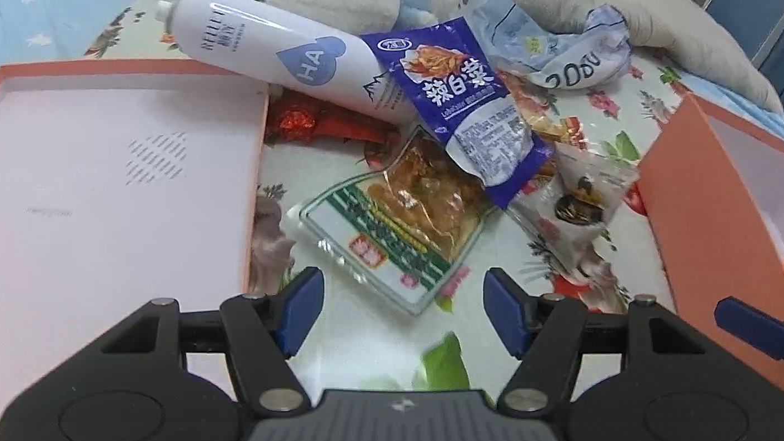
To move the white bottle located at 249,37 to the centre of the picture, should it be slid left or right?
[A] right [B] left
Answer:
[A] right
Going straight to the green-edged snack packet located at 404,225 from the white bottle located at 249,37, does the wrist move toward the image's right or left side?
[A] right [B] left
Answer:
[A] right
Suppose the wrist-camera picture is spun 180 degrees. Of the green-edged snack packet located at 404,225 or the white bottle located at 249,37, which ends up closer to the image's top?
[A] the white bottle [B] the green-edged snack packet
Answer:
[B] the green-edged snack packet
